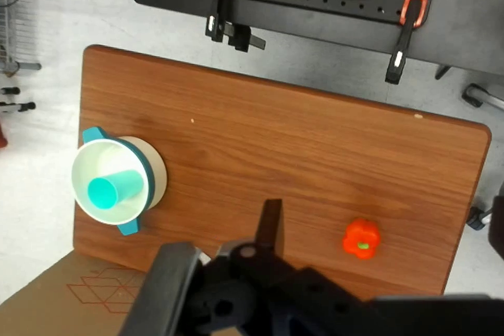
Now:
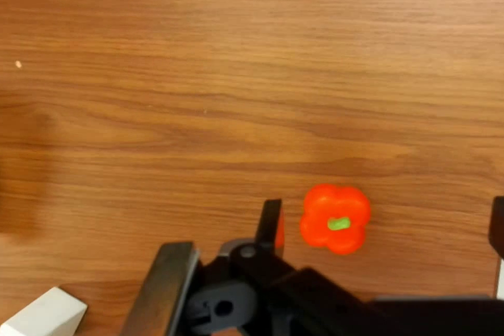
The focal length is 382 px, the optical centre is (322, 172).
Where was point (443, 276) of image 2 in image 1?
[415, 276]
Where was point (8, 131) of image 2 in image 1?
[180, 155]
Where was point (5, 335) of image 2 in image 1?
hidden
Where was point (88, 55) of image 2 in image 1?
[234, 123]
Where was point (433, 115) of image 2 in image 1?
[423, 190]
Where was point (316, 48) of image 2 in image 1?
[364, 143]
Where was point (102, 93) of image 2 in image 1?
[238, 145]
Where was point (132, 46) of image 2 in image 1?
[259, 123]
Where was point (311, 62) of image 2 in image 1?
[360, 150]
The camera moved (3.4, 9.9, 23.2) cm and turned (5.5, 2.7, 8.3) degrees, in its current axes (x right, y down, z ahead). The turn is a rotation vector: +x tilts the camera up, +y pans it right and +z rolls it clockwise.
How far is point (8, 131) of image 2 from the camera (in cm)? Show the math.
Same point in image 1: (180, 155)
Lens distortion: small
Without the rotation = (180, 155) rotated by (-5.5, -2.7, -8.3) degrees = (160, 214)
Shift in x = 160 - 8 = 152 px
Pixels from centre = 160 - 322 = -162 px
Depth = (focal length * move right - pixels from centre * move ahead) / shift = (382 * 3.4 - (-162) * 23.2) / 152 = (1298.8 - (-3758.4)) / 152 = 5057.2 / 152 = 33.3 cm
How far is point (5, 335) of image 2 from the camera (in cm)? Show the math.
Same point in image 1: hidden, so can't triangulate
Depth ~ 29.7 cm
